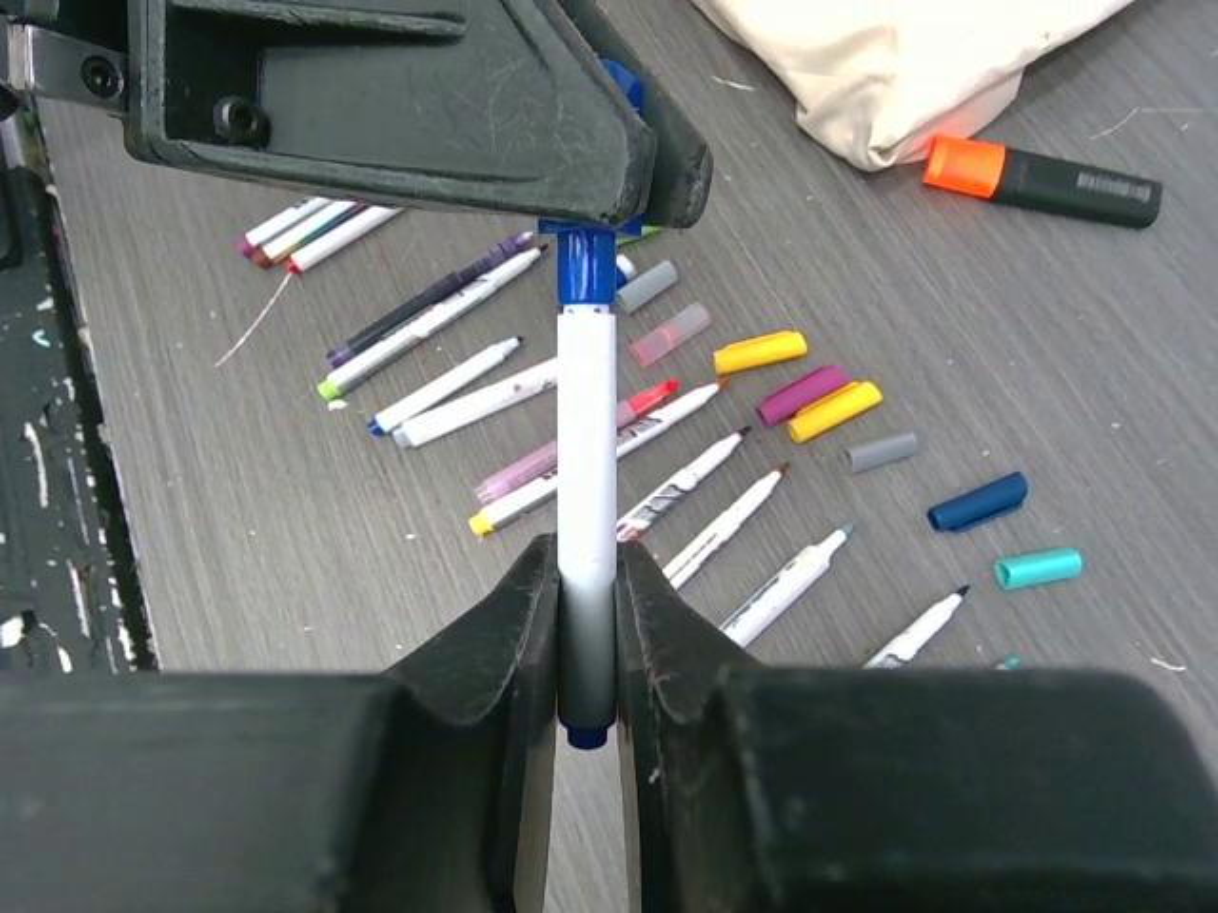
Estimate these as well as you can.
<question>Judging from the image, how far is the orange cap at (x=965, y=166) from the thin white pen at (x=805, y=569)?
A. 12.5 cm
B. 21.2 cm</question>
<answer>B.</answer>
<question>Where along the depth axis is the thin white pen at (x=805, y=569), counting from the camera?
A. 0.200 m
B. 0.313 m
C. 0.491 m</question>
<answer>B.</answer>
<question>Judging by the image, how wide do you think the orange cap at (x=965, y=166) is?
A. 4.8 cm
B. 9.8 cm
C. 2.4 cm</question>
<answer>C.</answer>
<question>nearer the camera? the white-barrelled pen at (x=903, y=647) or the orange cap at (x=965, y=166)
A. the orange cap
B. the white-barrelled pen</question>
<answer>B.</answer>
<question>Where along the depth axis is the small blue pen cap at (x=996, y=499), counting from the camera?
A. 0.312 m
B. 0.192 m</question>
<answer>A.</answer>
